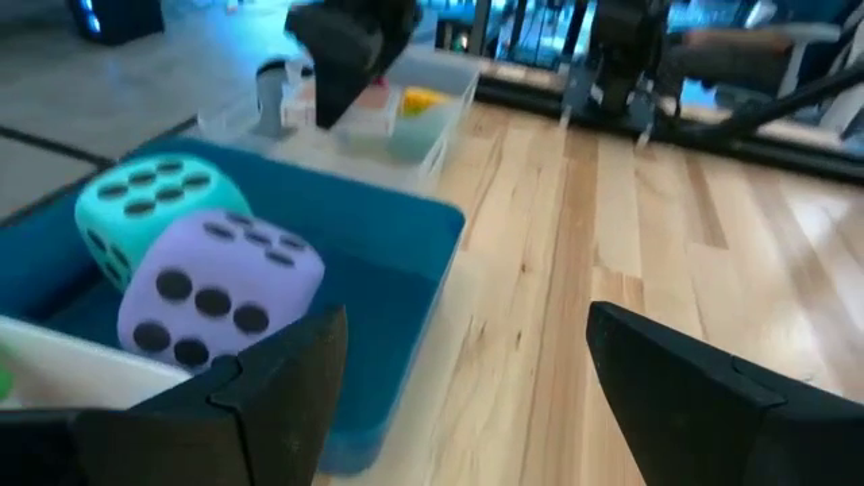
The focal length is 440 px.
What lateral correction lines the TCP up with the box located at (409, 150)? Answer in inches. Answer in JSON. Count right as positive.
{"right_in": -1.5}
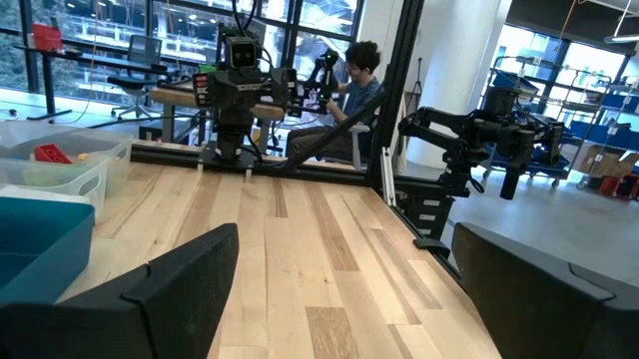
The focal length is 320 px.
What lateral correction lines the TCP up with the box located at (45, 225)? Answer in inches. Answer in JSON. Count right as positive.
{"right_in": -12.6}
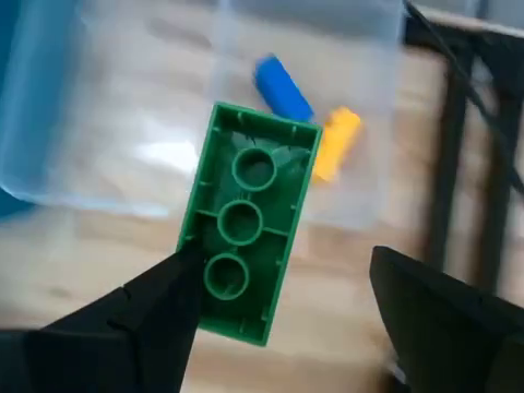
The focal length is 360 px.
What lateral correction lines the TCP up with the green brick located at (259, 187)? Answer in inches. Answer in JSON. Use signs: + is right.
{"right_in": -0.4}
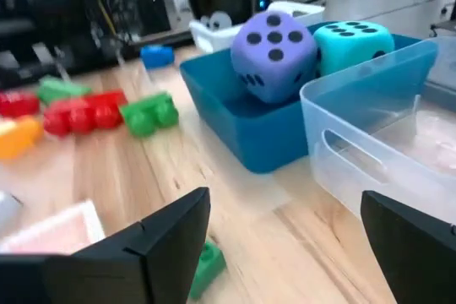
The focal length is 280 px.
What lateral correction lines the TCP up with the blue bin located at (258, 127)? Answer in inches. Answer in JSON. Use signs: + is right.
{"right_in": -0.5}
